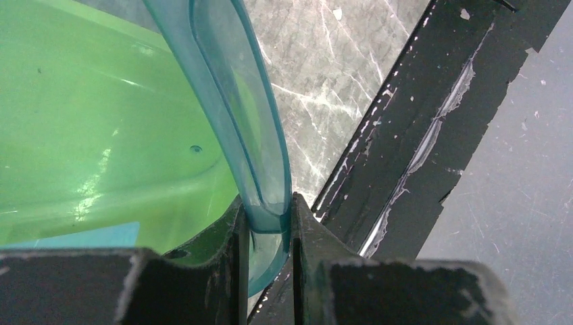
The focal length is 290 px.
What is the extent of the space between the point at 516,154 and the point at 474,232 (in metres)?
0.094

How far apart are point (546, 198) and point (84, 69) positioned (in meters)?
0.474

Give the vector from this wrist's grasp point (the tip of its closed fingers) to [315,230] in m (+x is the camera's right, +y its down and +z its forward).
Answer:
(0.016, 0.004, -0.054)

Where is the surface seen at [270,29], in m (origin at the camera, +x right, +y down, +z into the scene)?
(-0.014, -0.126, 0.271)

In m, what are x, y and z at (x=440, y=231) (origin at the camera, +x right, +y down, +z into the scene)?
(0.160, 0.070, 0.300)

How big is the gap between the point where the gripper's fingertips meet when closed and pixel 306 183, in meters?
0.138

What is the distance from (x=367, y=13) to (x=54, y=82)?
0.287m

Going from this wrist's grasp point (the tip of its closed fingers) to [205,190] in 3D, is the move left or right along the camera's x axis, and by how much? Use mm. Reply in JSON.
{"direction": "left", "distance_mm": 68}

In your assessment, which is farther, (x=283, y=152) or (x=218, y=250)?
(x=283, y=152)

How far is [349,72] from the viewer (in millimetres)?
283

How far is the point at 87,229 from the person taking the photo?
25.7 cm

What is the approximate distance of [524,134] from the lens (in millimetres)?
305

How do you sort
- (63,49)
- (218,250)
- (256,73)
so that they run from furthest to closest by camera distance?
1. (63,49)
2. (256,73)
3. (218,250)

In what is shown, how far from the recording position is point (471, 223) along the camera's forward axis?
30.4cm

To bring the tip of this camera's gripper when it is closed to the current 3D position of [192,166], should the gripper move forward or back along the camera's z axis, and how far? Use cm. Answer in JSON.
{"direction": "forward", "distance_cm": 11.8}

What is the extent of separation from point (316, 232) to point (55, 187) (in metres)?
0.262

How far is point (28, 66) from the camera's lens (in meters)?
0.237

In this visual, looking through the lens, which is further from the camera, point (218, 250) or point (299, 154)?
point (299, 154)

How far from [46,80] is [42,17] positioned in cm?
4.9

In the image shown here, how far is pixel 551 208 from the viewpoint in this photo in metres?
0.315

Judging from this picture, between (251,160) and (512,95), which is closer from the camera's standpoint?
(251,160)

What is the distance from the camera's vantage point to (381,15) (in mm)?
283

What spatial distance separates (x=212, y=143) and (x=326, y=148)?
0.355 ft

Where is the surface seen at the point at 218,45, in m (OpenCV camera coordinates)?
(-0.021, -0.037, 0.091)

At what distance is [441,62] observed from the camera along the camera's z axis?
0.955 feet

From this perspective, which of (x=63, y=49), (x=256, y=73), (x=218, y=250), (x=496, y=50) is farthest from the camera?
(x=496, y=50)

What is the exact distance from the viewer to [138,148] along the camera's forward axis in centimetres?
25.9
